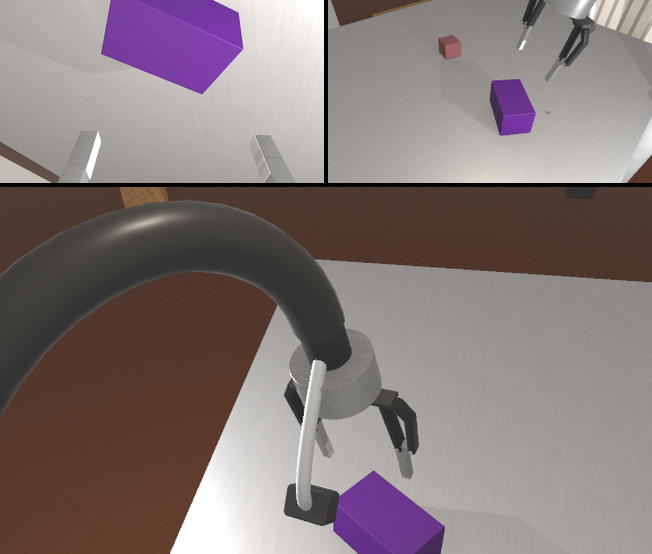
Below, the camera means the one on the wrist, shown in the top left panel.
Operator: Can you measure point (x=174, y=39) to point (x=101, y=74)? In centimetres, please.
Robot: 20.1 centimetres
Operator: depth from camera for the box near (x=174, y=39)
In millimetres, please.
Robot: 192 millimetres
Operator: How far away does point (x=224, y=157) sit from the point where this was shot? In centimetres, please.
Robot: 50.7 centimetres
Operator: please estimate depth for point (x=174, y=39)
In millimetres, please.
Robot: 191 millimetres
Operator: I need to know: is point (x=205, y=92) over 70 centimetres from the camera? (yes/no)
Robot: no
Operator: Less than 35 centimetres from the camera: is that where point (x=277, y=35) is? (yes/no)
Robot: yes
